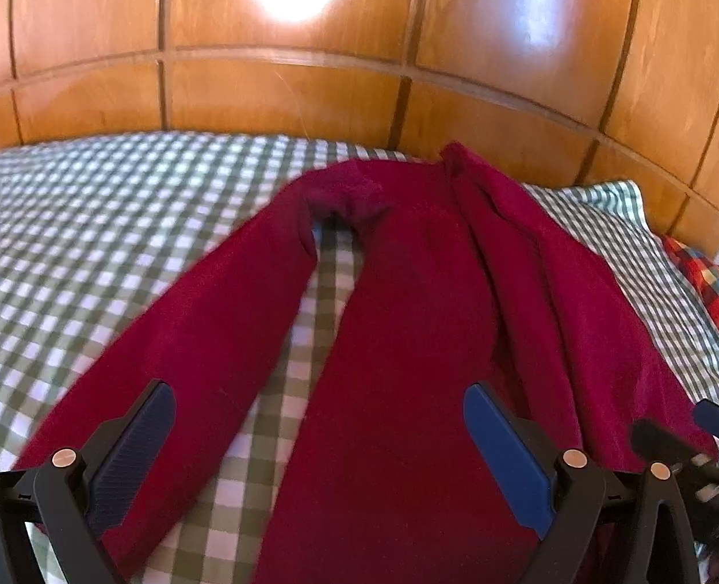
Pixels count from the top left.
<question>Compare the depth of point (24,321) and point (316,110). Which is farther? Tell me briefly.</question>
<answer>Point (316,110), I'd say.</answer>
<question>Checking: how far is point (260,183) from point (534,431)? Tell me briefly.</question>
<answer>About 0.366m apart.</answer>
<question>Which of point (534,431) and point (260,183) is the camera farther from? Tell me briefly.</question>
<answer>The farther one is point (260,183).</answer>
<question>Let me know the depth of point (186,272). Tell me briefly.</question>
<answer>0.244m from the camera.</answer>
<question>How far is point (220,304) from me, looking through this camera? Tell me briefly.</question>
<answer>Point (220,304) sits about 0.216m away.</answer>
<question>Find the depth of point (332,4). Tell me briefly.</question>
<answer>Roughly 0.388m from the viewpoint.</answer>
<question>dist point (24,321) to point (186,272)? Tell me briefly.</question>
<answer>~0.145m</answer>
